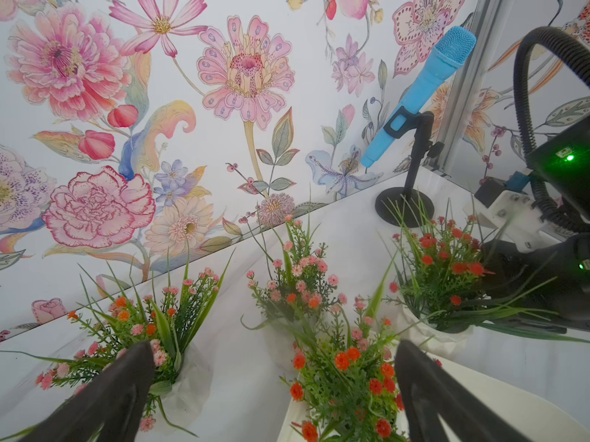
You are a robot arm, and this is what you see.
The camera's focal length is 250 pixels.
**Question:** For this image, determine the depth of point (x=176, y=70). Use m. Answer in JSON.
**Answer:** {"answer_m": 0.316}

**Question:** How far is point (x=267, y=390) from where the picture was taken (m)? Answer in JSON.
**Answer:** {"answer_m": 0.324}

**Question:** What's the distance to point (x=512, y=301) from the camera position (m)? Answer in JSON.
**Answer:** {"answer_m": 0.221}

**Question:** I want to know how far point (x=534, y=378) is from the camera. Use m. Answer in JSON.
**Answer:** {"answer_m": 0.327}

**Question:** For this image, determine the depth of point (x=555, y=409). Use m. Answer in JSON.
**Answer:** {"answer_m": 0.232}

